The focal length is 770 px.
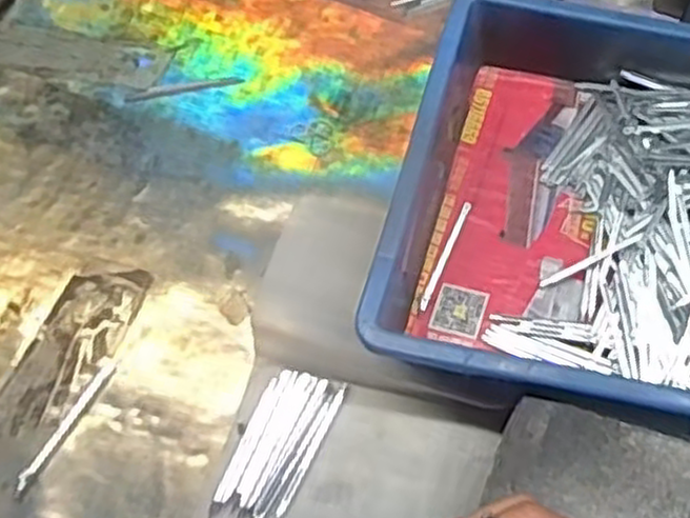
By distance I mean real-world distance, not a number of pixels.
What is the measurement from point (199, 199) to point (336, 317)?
0.150 m

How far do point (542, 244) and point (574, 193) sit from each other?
5.0 centimetres

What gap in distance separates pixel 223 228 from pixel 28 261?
13.5cm

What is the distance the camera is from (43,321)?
59.4 centimetres

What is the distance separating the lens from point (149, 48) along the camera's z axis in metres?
0.689

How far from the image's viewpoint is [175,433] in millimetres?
542

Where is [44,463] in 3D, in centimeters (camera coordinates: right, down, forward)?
(-18.0, 13.0, 54.6)

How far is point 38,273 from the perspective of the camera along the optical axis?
61.2 cm

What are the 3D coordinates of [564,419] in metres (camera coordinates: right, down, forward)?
(0.132, 0.096, 0.442)

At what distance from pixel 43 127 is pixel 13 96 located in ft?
0.135

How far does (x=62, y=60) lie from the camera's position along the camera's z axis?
2.274 ft

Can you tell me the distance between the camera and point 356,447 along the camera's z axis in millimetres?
518

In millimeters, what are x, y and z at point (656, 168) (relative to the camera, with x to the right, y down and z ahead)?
(229, -66, 530)

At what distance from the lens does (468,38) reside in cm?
56.1

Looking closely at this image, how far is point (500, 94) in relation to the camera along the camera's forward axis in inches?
24.03

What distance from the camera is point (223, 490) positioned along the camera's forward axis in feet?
1.696
